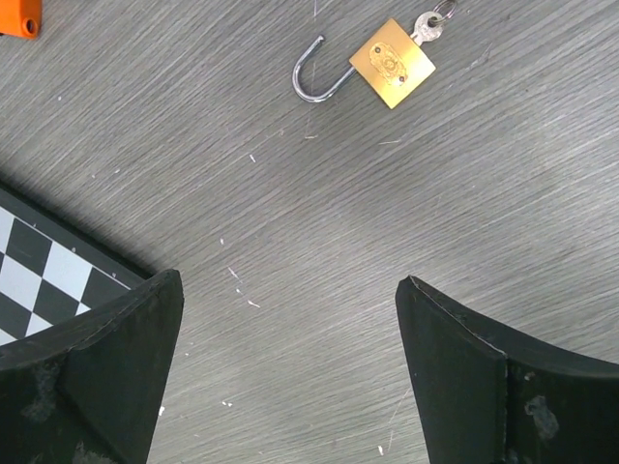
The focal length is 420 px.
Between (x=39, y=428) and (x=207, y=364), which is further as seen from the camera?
(x=207, y=364)

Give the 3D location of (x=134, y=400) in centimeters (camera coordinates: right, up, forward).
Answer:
(-4.4, -4.2, 10.3)

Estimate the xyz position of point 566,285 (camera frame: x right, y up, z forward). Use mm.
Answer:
(151, -32, 248)

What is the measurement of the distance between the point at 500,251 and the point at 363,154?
0.329 ft

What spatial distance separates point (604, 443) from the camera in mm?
55

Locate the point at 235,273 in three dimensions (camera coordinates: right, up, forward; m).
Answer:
(-0.053, -0.029, 0.296)

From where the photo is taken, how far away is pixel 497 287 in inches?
10.13

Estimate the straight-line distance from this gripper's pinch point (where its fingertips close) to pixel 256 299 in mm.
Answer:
155

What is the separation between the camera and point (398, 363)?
287 mm

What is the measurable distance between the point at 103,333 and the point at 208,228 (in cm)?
20.6

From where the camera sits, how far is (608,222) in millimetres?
234

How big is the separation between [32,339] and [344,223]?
0.20 meters

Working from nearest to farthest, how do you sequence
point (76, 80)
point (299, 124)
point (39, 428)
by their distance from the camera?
point (39, 428) → point (299, 124) → point (76, 80)

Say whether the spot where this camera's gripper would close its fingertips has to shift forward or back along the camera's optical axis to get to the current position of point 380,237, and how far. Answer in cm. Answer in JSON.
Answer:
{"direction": "forward", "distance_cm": 11.6}

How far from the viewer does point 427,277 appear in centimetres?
26.6

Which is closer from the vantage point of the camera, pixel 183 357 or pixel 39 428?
pixel 39 428

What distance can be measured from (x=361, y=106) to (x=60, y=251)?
0.778ft

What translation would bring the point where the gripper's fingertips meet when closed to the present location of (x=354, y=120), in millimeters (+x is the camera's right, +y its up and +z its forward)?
(34, 83, 99)

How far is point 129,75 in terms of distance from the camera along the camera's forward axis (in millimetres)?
272

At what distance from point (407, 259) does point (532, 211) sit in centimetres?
7.6

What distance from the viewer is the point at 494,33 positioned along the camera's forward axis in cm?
22.0

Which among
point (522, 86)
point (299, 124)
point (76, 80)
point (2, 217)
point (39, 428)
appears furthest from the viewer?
point (2, 217)

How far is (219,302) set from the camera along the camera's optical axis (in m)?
0.31

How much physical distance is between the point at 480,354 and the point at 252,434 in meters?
0.30

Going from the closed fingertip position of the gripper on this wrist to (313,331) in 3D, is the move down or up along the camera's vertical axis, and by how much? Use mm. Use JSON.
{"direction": "down", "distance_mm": 53}

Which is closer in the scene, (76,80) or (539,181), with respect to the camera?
(539,181)

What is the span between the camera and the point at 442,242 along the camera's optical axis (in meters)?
0.26
